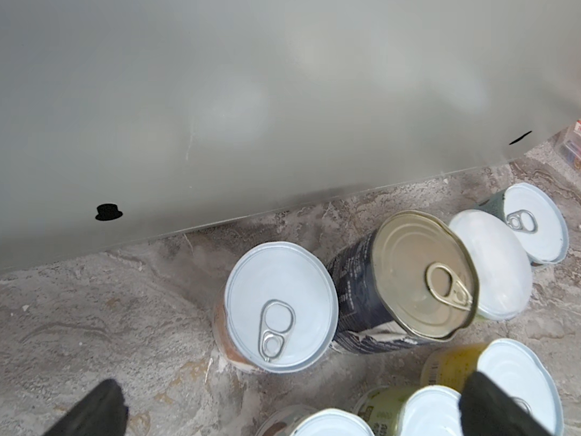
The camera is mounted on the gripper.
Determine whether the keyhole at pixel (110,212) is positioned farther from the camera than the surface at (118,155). yes
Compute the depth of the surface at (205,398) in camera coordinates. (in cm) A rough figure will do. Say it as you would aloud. twenty-six centimetres
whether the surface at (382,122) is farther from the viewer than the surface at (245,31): yes
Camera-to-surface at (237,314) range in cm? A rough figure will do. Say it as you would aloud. twenty-two centimetres
